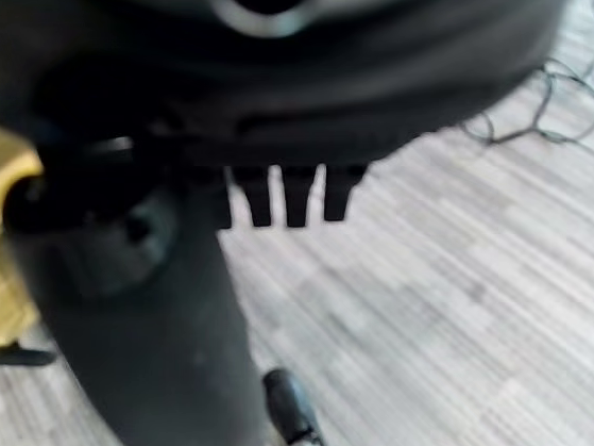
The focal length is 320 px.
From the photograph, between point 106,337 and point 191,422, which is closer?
point 106,337

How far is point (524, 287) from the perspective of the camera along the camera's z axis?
0.529 m

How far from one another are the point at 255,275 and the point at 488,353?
1.324 ft

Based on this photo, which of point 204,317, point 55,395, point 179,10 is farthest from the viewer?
point 55,395

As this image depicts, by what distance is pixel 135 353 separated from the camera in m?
0.065

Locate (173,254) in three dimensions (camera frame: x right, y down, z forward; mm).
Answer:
(-24, 6, 62)

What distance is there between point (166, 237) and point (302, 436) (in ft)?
1.629

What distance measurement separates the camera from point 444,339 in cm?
51.3

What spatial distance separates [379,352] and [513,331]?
21.0 centimetres

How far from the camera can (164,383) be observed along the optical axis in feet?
0.238

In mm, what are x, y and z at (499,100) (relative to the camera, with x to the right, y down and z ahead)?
(42, -26, 68)

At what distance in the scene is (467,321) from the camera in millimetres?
519

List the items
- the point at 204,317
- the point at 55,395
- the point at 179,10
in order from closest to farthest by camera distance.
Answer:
1. the point at 179,10
2. the point at 204,317
3. the point at 55,395

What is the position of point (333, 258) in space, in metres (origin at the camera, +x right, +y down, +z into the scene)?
(0.067, 0.065, 0.594)

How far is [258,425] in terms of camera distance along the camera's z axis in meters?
0.105

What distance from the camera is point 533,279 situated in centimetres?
53.2

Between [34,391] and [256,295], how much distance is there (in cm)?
43.4

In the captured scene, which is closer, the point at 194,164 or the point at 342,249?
the point at 194,164

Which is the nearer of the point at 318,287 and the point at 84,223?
the point at 84,223

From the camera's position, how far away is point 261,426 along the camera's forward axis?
0.107 m

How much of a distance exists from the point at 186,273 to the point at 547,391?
0.606 m

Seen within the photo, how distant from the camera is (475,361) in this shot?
495 millimetres

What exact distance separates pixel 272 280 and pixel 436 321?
28.8 centimetres
